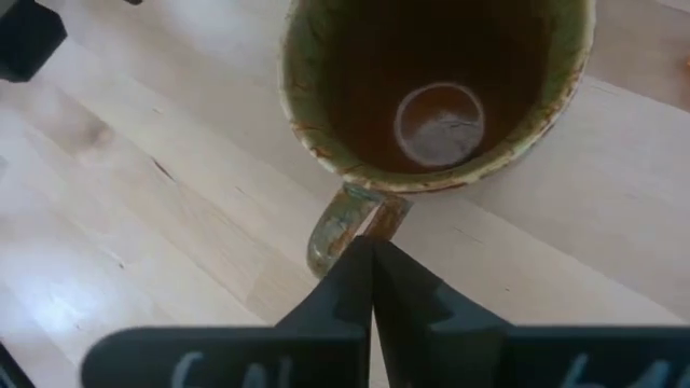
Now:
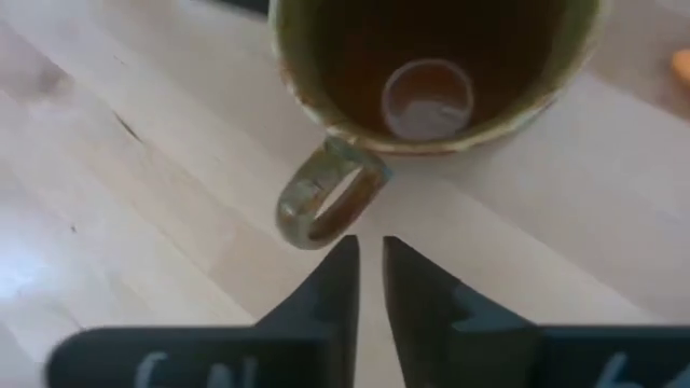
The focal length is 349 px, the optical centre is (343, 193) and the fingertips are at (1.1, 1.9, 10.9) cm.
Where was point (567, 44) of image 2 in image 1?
[560, 66]
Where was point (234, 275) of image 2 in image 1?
[269, 303]
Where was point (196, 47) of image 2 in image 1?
[223, 92]
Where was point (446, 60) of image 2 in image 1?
[454, 84]
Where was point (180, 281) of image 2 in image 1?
[219, 311]
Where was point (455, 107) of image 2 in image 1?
[467, 122]
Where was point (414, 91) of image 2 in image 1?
[425, 113]
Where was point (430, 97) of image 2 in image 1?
[442, 116]
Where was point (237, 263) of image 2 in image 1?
[272, 292]
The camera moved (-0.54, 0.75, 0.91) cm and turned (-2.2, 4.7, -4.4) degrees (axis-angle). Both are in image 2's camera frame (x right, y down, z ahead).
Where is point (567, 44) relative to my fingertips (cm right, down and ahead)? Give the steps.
Match in image 1: (560, 66)
Lens distortion: small
With the camera's turn undone = (560, 66) rotated by (2.2, -4.7, 4.4) degrees = (534, 72)
Disparity in x = 534 - 567 = -33 px
Pixels from centre = 534 - 343 = 191 px
Depth = (focal length * move right - pixels from centre * move ahead) / disparity = (349 * (-0.54) - 191 * 0.91) / (-33) = (-188.46 - 173.81) / (-33) = -362.27 / (-33) = 11.0 cm
Right of the camera: about 7.2 cm
Down from the camera: about -4.8 cm
Offset = (right, down, depth) - fingertips = (7.2, -4.8, 11.0) - (1.1, 1.9, 10.9) = (6.1, -6.7, 0.1) cm
Is that point where the fingertips would close? no
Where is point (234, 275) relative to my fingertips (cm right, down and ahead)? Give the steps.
Match in image 1: (269, 303)
Lens distortion: small
With the camera's turn undone = (269, 303) rotated by (2.2, -4.7, 4.4) degrees = (232, 284)
Disparity in y = 284 - 275 = 9 px, too small to triangulate
Depth by eye: about 25.0 cm
Right of the camera = (x - centre x) * depth / focal length = (234 - 343) * 25.0 / 349 = -7.8 cm
Down from the camera = (y - centre y) * depth / focal length = (275 - 193) * 25.0 / 349 = 5.9 cm
Offset = (right, down, depth) - fingertips = (-7.8, 5.9, 25.0) - (1.1, 1.9, 10.9) = (-8.9, 4.0, 14.1) cm
Is that point where the fingertips would close? no
